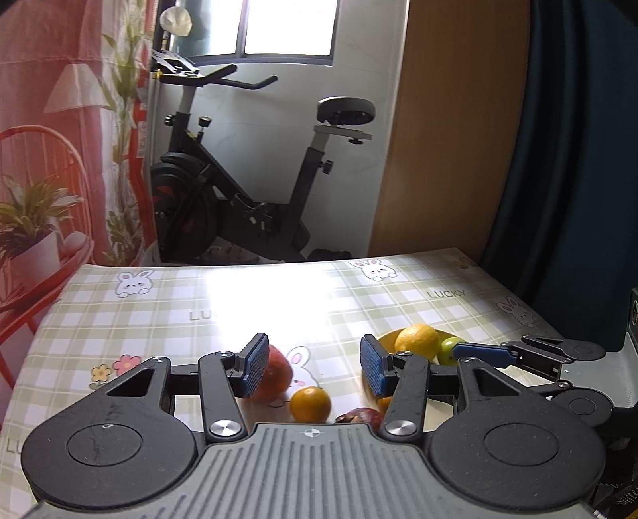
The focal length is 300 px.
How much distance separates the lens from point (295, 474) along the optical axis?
0.154ft

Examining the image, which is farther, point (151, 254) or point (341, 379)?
point (151, 254)

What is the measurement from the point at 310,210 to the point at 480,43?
1.064 meters

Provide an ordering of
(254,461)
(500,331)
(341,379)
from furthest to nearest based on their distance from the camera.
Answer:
(500,331)
(341,379)
(254,461)

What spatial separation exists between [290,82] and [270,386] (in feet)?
4.069

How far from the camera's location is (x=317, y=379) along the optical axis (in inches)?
13.00

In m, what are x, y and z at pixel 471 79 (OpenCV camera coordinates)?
(0.354, -0.424, 0.493)

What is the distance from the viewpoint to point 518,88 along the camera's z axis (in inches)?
18.39

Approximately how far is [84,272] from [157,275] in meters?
0.166

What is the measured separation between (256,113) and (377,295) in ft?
3.507

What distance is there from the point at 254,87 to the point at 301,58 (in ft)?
0.981

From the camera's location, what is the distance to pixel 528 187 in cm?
52.7

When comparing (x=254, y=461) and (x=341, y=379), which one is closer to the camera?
(x=254, y=461)

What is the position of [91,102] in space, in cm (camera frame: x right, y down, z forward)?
(-53.3, -40.2, 48.0)

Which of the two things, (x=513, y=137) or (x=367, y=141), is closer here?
(x=513, y=137)

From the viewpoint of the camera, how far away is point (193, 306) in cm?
41.6

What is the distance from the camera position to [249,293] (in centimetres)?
46.1

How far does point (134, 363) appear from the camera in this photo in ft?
1.006

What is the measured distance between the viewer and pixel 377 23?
103.5 cm

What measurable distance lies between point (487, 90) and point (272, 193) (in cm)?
103.3

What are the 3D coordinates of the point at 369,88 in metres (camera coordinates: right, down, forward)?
(0.249, -0.804, 1.126)

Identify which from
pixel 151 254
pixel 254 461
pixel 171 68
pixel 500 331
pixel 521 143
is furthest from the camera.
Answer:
pixel 151 254

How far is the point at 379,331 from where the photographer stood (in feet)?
1.345
